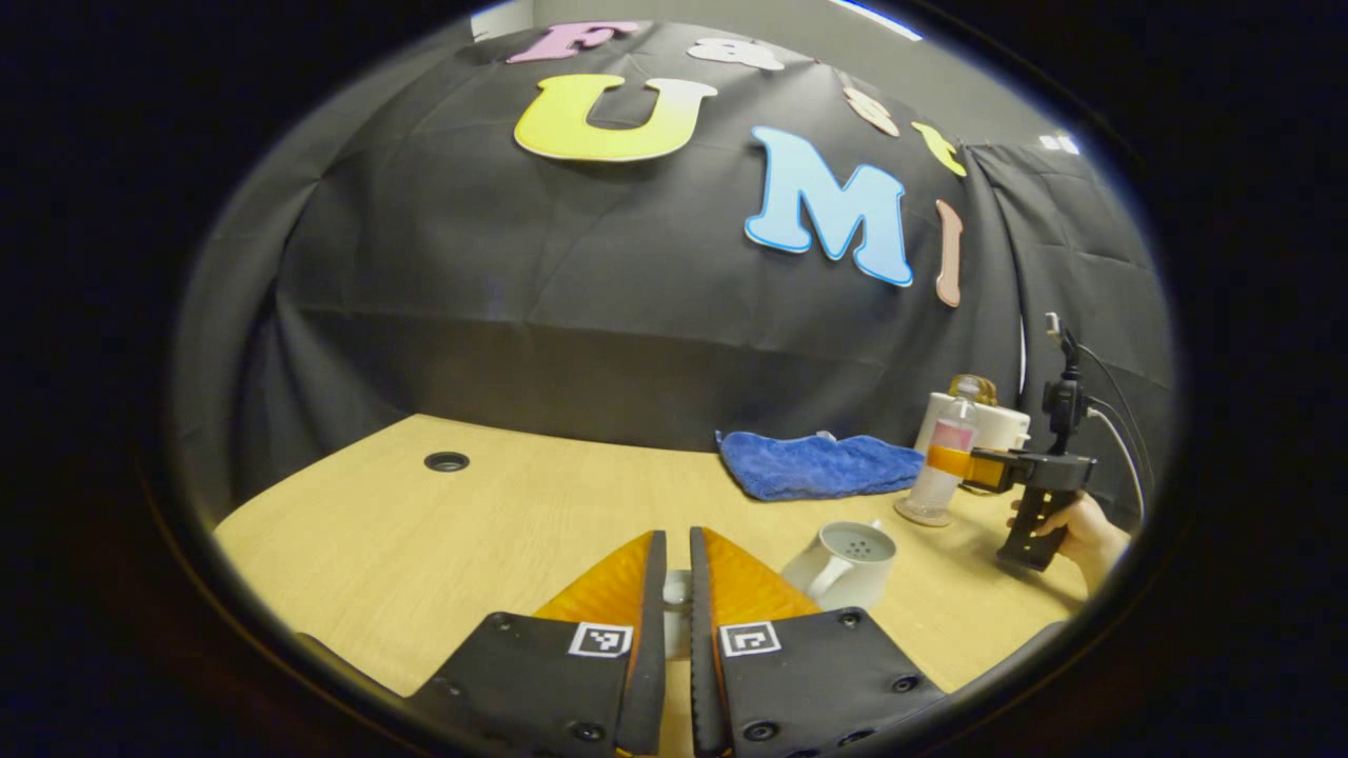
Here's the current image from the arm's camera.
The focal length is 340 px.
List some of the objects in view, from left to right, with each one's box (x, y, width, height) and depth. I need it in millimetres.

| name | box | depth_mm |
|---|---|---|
| blue towel | [716, 432, 209, 68] | 461 |
| blue letter M | [745, 126, 167, 160] | 472 |

